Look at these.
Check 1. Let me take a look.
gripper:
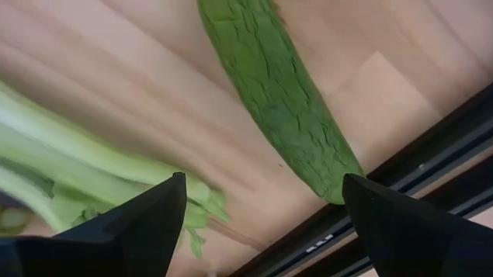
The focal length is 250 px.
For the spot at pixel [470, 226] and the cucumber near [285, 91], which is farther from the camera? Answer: The cucumber near [285, 91].
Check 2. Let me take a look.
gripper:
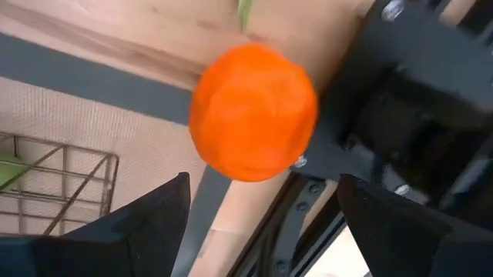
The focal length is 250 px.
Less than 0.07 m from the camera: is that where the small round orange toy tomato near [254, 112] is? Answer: No.
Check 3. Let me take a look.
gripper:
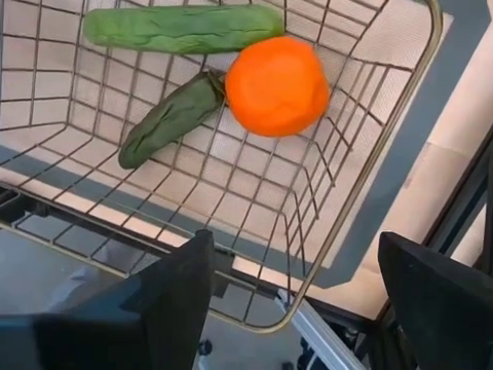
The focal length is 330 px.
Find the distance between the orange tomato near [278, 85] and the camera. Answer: ~0.222 m.
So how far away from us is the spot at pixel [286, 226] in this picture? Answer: ~0.330 m.
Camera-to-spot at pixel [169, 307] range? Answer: ~0.070 m.
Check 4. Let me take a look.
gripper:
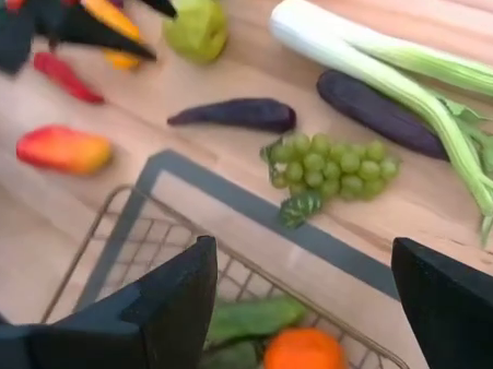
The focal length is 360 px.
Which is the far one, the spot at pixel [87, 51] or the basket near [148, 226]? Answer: The spot at pixel [87, 51].
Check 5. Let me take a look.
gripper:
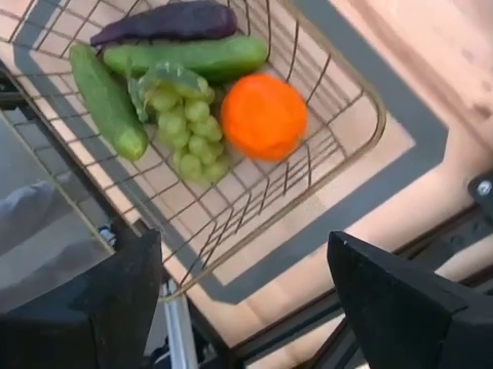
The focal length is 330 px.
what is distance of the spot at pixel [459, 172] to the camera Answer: ~0.304 m.
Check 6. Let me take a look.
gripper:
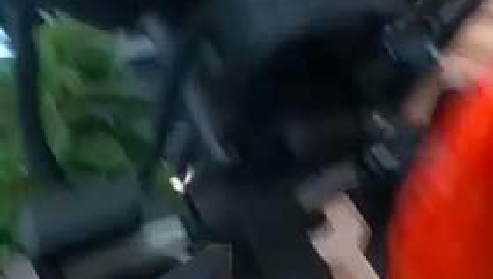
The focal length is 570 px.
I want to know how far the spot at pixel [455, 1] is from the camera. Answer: ~0.715 m.
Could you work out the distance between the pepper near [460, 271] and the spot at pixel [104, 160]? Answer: ~0.349 m.
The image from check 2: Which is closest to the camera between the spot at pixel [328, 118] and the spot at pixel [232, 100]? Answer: The spot at pixel [232, 100].
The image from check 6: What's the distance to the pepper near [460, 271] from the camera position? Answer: ~0.130 m.
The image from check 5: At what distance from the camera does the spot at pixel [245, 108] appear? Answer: ~0.274 m.
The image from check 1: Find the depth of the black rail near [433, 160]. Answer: ~0.162 m.
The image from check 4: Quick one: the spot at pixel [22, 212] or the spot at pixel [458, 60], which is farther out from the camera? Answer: The spot at pixel [22, 212].
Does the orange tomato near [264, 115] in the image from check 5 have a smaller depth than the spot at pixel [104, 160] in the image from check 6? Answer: Yes.
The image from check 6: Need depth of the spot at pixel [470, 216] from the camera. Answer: ~0.124 m.
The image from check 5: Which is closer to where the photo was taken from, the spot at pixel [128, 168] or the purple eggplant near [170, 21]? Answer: The purple eggplant near [170, 21].
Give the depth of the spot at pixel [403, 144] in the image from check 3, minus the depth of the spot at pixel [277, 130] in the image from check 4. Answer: -0.105 m.
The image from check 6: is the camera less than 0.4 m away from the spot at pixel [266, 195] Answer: Yes.
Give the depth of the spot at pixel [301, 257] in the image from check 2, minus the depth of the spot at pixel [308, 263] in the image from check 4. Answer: -0.108 m.
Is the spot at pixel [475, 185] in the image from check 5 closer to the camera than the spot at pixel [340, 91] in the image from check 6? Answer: No.
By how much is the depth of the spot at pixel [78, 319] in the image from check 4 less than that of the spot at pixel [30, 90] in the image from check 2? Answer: 0.091 m.
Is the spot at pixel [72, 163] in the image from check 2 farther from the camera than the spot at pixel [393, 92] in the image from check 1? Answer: Yes.
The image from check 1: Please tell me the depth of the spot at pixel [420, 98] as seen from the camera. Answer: ~0.160 m.
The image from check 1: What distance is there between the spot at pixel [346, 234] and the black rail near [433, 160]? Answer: ~0.082 m.
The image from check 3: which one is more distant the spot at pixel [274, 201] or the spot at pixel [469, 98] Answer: The spot at pixel [274, 201].
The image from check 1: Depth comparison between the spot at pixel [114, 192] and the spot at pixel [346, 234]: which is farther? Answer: The spot at pixel [346, 234].
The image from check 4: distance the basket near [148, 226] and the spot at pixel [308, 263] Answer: ~0.206 m.
